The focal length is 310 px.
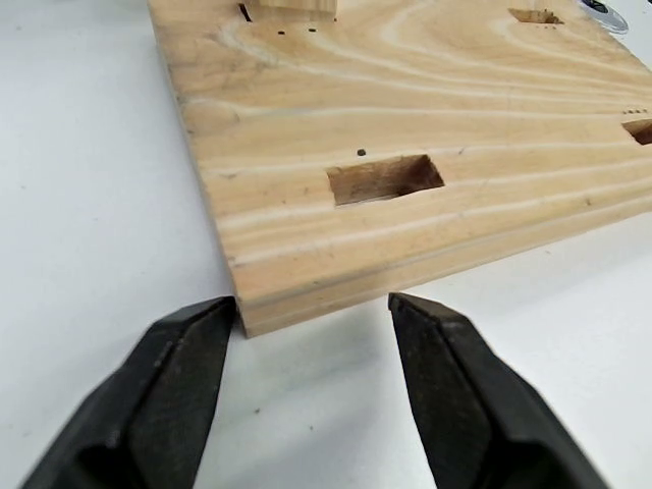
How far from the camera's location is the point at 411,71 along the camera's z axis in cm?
12.8

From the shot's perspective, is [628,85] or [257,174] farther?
[628,85]

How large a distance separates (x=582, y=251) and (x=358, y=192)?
0.363 feet

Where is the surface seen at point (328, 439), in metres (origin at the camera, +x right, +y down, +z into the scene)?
(0.002, 0.050, 0.092)

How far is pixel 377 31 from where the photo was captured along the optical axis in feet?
0.442

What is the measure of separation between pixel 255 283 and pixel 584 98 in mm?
176

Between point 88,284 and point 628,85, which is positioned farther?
point 628,85

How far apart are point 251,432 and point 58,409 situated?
5.4 centimetres

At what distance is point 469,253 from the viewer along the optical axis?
106 millimetres

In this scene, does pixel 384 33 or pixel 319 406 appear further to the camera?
pixel 384 33

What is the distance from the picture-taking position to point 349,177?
0.338 ft

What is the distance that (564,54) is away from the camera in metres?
0.158

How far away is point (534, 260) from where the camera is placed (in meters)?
0.134

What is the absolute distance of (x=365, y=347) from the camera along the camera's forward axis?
0.105 m

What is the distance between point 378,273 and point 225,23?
118 millimetres

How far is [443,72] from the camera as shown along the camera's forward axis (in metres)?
0.132

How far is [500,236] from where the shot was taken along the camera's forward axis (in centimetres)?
10.3

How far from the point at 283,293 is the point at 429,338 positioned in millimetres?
37

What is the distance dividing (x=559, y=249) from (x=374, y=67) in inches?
4.42

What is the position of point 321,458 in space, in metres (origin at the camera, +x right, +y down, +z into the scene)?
(0.000, 0.054, 0.090)

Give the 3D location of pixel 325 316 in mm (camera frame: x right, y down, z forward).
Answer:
(1, 16, 108)
